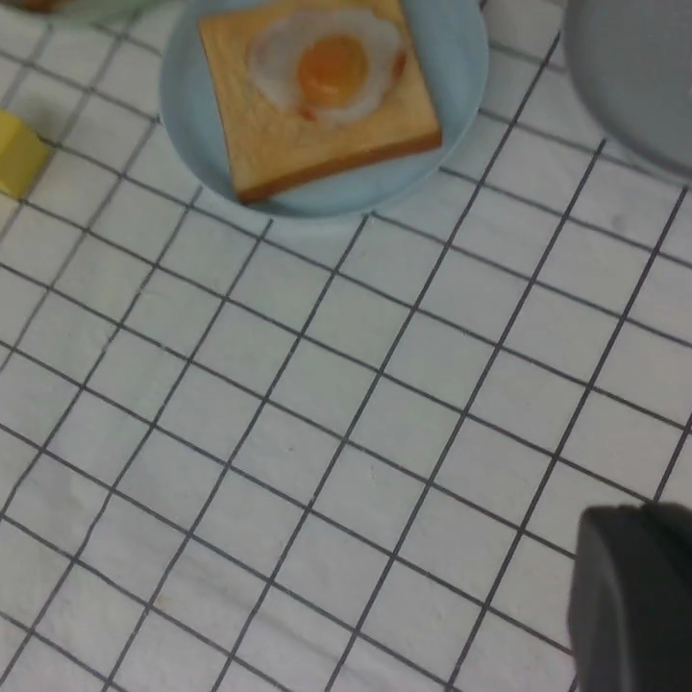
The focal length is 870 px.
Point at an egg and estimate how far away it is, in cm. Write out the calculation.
Position in the image: (328, 56)
Edge pixels: (248, 66), (405, 66)
Size in the image = 405 - 248 = 157 px
Actual size ≈ 9.1 cm
Distance from the camera = focal length * actual size / size in the image = 870 * 9.1 / 157 = 50.4 cm
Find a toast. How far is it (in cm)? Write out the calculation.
Position in the image: (289, 150)
Edge pixels: (220, 112), (418, 61)
Size in the image = sqrt((418 - 220)^2 + (112 - 61)^2) = 204 px
Actual size ≈ 11.7 cm
Distance from the camera = focal length * actual size / size in the image = 870 * 11.7 / 204 = 49.9 cm
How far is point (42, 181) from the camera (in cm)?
54.4
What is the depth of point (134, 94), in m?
0.55
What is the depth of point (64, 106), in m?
0.56
